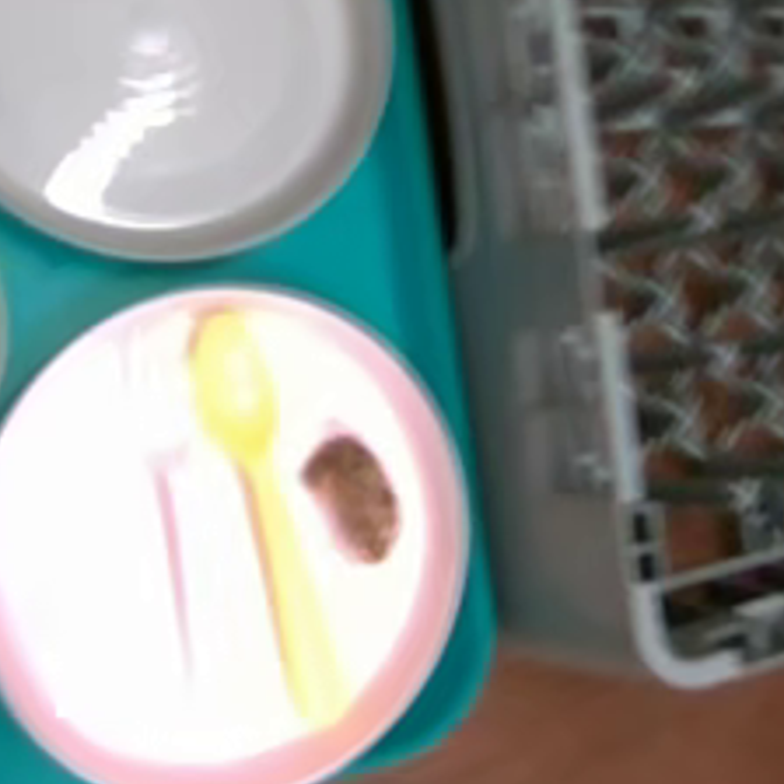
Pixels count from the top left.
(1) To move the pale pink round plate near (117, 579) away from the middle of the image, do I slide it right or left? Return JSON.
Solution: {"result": "left"}
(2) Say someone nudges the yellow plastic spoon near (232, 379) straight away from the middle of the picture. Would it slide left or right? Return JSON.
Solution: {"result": "left"}
